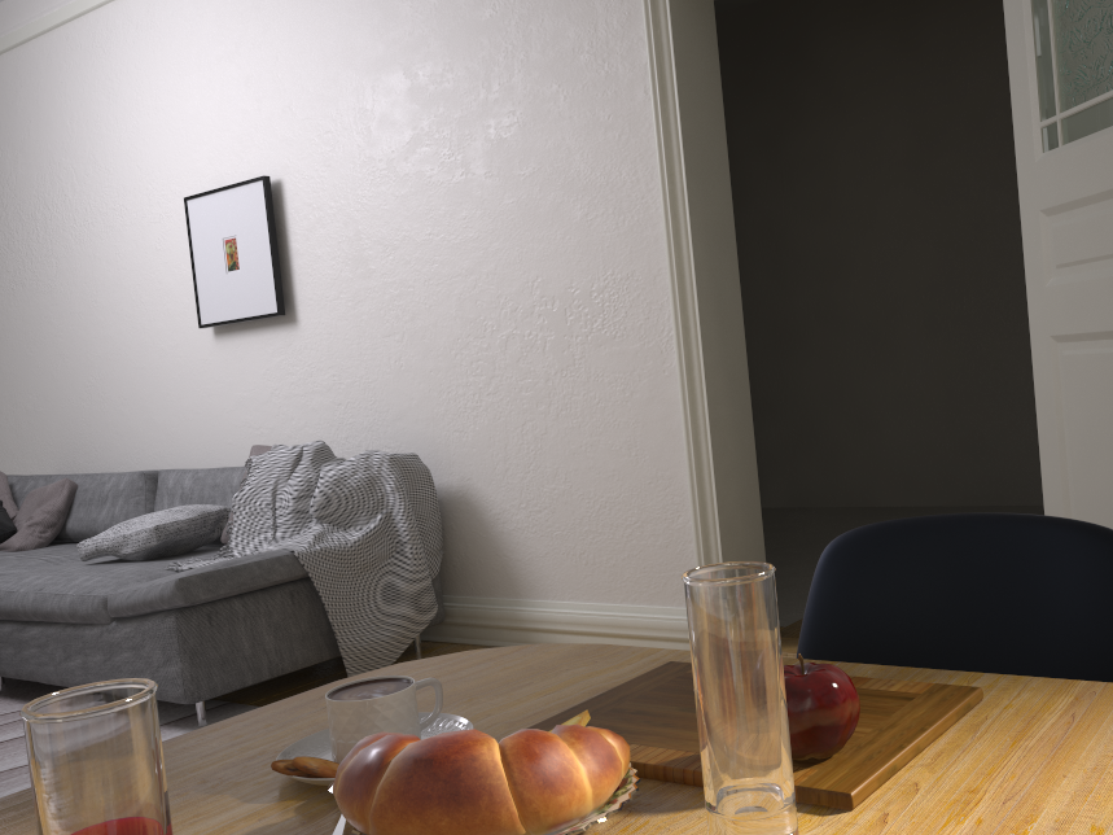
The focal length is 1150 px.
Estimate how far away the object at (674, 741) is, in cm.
76.6
